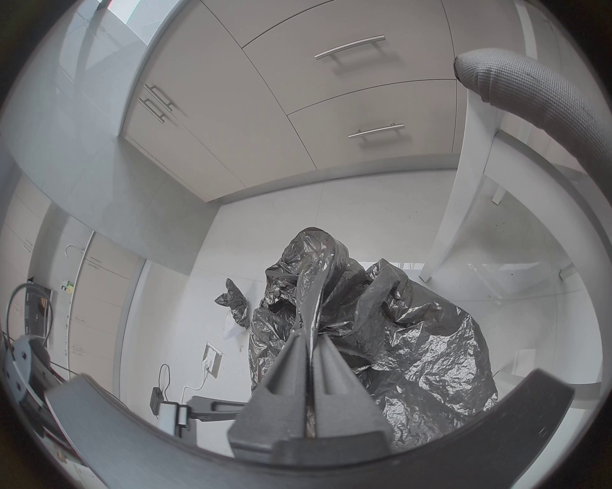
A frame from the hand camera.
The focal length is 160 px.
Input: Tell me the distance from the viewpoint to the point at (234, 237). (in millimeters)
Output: Around 811 millimeters.
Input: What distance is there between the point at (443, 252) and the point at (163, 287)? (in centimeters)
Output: Around 116.5 centimeters.
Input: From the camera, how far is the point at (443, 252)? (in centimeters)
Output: Around 22.2 centimeters.
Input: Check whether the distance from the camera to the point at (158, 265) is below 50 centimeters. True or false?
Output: False.
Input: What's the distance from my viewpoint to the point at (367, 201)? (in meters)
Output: Around 0.548 meters.
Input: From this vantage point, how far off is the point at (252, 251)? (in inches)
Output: Around 27.5 inches.
